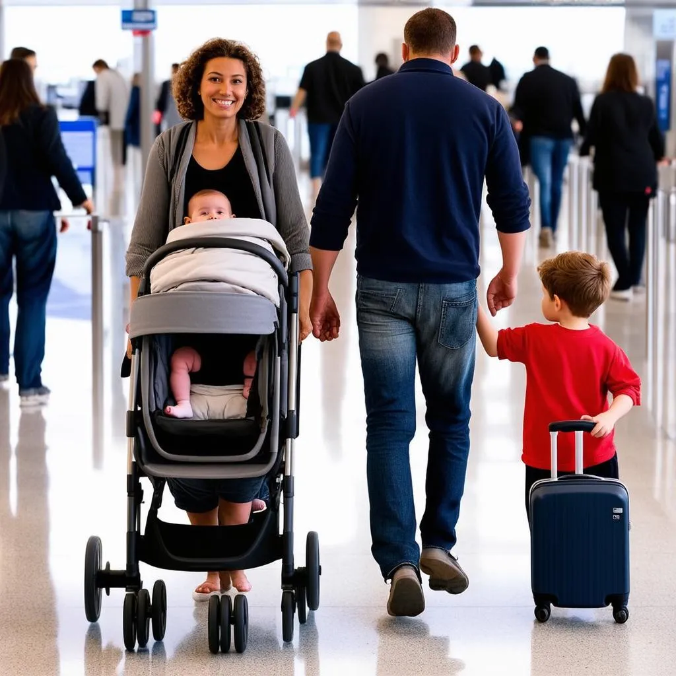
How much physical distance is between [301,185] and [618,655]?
28.4m

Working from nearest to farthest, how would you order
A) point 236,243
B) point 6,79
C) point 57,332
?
point 236,243, point 6,79, point 57,332

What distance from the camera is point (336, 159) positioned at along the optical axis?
22.0ft

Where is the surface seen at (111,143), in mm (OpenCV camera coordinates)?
(-3665, -3142, 39706)

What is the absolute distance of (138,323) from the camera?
6.12 m

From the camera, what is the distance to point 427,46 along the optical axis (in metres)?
6.77

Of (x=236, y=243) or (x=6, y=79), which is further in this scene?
(x=6, y=79)

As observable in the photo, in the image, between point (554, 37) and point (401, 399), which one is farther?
point (554, 37)

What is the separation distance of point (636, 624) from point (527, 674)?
0.70 metres

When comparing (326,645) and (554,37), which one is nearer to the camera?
(326,645)

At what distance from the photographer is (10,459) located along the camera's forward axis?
10.2 m

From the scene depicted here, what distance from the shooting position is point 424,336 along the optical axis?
6.82 meters

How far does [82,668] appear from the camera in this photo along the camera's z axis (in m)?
6.22

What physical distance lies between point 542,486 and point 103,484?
3.12 m

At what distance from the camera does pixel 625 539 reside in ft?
21.5

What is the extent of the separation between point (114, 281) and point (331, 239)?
456 inches

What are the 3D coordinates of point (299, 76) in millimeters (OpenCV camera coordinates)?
(-729, -4944, 46410)

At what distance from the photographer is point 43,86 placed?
46.3 m

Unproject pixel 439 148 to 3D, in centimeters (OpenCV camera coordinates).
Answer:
(28, -51, 663)

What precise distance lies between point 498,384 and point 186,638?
652cm

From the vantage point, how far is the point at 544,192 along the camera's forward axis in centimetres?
2315

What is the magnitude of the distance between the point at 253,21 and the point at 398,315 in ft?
132

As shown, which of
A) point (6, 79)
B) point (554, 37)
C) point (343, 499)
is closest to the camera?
point (343, 499)
